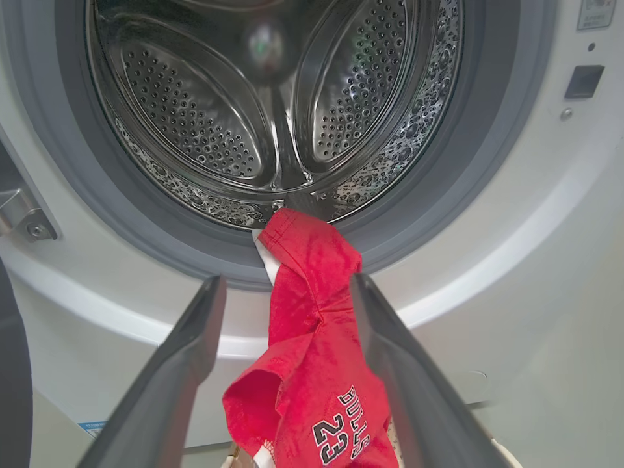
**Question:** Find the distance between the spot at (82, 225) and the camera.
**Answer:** 21.8 cm

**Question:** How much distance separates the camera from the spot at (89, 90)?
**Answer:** 18.1 cm

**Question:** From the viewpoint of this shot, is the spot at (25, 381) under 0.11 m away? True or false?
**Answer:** False

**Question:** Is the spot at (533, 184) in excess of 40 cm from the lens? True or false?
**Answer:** False

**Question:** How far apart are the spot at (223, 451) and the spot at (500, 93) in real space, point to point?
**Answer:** 46.2 cm

